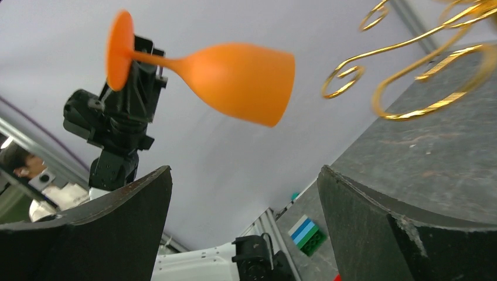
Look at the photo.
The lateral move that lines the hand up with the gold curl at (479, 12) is 16.8 centimetres to the right.
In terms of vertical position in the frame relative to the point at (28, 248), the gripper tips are further up.
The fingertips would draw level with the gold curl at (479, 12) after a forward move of 10.5 centimetres.
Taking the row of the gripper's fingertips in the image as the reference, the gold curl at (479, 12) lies above it.
